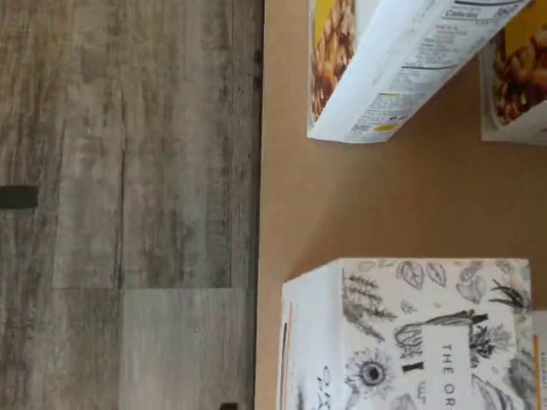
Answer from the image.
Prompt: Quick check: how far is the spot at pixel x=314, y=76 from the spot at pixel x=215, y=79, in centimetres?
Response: Around 14.3 centimetres, point to point.

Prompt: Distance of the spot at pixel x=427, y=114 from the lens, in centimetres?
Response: Looks like 37.4 centimetres.

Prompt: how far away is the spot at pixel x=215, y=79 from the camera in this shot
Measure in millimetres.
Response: Looks like 441 millimetres.

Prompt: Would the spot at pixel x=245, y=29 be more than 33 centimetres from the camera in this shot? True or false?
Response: True

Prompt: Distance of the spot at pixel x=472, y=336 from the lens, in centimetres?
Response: Close to 16.1 centimetres.

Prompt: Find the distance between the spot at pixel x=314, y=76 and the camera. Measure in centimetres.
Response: Roughly 32.5 centimetres from the viewpoint.

